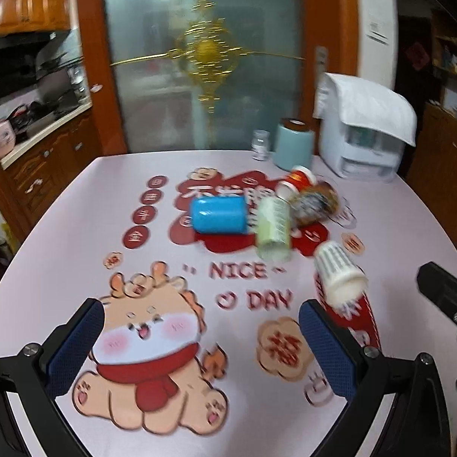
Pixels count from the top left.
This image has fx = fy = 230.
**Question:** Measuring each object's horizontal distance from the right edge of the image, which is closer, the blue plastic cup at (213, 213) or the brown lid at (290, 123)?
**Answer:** the brown lid

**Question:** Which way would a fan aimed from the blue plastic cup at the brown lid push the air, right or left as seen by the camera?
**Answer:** right

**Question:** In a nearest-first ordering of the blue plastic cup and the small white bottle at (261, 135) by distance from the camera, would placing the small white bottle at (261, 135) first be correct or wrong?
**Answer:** wrong

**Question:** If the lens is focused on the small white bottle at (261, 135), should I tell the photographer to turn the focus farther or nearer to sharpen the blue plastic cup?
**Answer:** nearer

